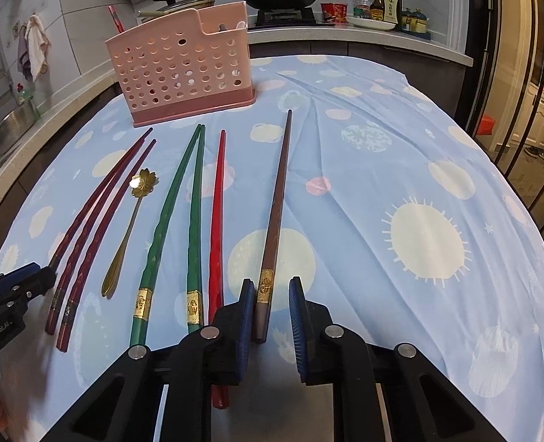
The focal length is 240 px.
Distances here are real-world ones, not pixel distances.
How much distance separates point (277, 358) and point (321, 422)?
4.0 cm

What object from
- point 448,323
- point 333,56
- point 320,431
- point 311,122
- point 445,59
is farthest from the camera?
point 445,59

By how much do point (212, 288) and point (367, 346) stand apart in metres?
0.088

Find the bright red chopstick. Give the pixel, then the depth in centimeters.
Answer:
(217, 216), 16.1 centimeters

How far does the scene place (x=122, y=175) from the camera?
0.215 meters

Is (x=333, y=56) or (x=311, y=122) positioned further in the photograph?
(x=333, y=56)

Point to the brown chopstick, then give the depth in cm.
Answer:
[277, 200], 16.5 cm

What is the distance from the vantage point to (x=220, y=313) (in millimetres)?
89

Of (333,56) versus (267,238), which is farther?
(333,56)

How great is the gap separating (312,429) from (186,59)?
0.349 meters

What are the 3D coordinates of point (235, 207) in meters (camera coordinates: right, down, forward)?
(-0.026, -0.010, 0.167)

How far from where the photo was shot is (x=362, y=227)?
147mm

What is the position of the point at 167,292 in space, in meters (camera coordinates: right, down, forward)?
(-0.062, 0.043, 0.129)

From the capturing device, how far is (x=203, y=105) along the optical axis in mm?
279

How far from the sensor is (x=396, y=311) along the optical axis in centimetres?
10.9

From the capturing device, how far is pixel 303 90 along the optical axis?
0.988ft

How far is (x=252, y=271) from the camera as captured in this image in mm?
134

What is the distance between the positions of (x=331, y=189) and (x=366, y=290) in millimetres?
79

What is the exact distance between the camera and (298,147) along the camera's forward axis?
8.17 inches
